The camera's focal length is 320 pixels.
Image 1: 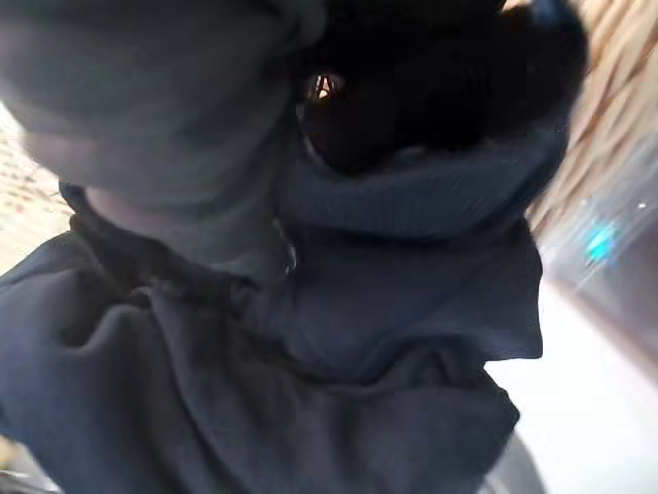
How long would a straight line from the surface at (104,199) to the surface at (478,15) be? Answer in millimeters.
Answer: 94
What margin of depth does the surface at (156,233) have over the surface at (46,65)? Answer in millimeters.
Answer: 38
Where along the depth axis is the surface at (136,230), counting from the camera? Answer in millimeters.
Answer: 83
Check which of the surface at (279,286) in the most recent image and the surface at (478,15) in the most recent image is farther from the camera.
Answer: surface at (279,286) in the most recent image
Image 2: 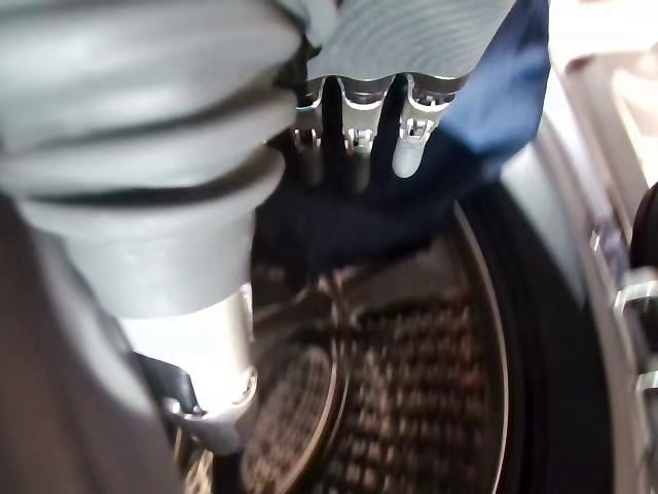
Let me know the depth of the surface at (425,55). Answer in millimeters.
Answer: 80
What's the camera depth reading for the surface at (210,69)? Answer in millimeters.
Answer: 51
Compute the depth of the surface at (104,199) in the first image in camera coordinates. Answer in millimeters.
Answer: 75
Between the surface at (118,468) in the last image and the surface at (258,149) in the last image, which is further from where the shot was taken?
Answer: surface at (118,468) in the last image
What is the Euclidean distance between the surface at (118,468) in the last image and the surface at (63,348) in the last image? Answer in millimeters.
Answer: 36
